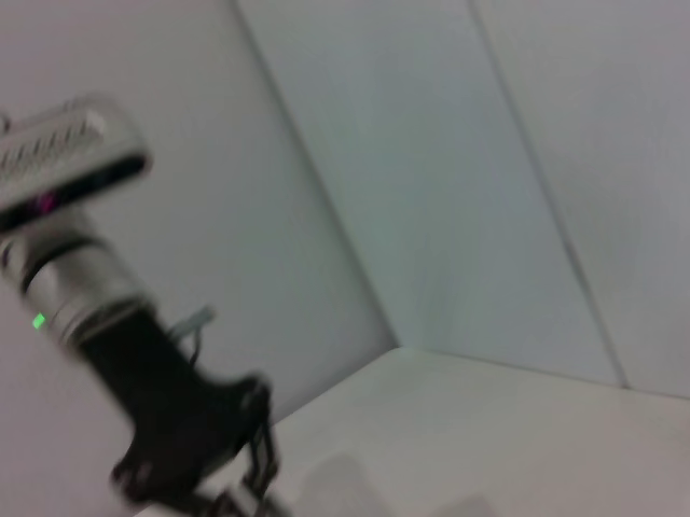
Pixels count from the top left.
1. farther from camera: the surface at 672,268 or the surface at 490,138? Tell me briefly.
Probably the surface at 490,138.
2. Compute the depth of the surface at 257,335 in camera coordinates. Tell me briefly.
I'd say 930 mm.
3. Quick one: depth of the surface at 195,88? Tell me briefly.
Roughly 870 mm from the viewpoint.
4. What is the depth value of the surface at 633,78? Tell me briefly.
Approximately 440 mm.
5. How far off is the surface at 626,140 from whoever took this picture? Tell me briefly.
It's about 469 mm away.
